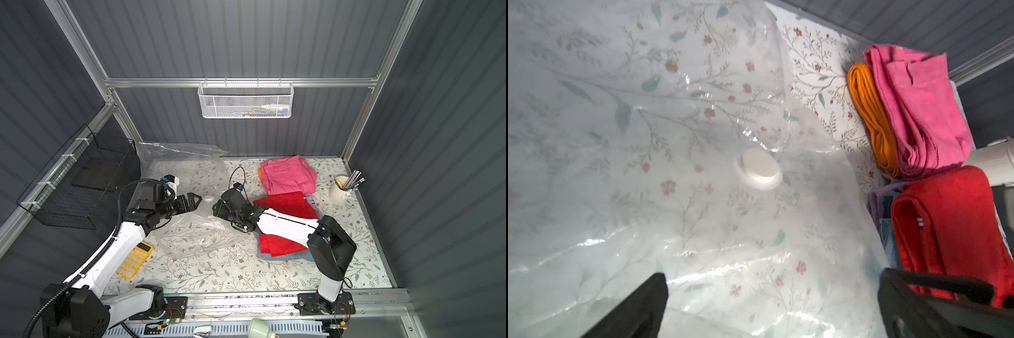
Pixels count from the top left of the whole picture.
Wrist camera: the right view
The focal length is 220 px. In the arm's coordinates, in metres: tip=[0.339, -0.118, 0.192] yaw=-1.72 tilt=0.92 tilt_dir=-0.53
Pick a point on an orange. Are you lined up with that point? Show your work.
Orange: pixel (871, 119)
Going straight down, the gripper lands at: (704, 261)
Error right in the picture ~ 0.280 m
Error up in the picture ~ 0.226 m
Picture right, in the arm's axes = (cos(yaw), sin(yaw)) = (cos(-1.72), sin(-1.72)) = (-0.149, -0.989)
Picture up, in the arm's axes = (-sin(yaw), cos(yaw)) = (0.989, -0.149)
Move = error right * picture right + error up * picture up = 0.280 * (-0.149, -0.989) + 0.226 * (0.989, -0.149) = (0.182, -0.311) m
Goal = tip + move = (0.339, -0.118) + (0.182, -0.311) = (0.521, -0.429) m
Length of the move = sqrt(0.182**2 + (-0.311)**2) = 0.360 m
Lined up (within 0.02 m)? 0.360 >= 0.02, so no
